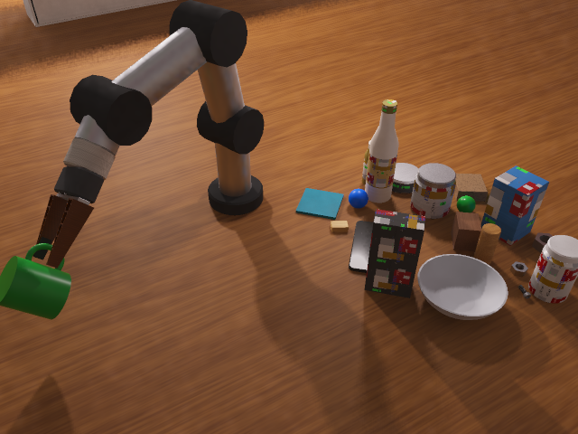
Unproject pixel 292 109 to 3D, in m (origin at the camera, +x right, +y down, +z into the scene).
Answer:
(0.009, -0.312, 1.563)

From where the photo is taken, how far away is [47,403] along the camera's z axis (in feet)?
2.658

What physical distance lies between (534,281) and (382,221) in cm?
31.5

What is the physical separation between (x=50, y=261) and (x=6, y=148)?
73.8cm

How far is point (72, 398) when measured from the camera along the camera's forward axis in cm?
81.8

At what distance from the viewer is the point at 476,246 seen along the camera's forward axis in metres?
1.078

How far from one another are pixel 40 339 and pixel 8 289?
0.155m

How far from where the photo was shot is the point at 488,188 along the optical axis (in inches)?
49.47

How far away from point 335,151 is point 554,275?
0.622 metres

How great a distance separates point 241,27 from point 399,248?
0.474 m

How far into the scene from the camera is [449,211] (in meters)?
1.177

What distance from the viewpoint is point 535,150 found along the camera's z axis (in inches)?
54.54

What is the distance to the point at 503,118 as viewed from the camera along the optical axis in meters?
1.515

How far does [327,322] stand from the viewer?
94.2 cm

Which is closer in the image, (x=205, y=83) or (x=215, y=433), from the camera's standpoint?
(x=215, y=433)

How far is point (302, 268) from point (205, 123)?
0.352 metres

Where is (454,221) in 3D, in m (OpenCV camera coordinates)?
(0.338, 0.010, 1.105)

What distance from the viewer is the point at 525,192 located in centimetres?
102.8

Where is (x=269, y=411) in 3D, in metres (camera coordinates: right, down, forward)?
(-0.029, 0.295, 0.804)
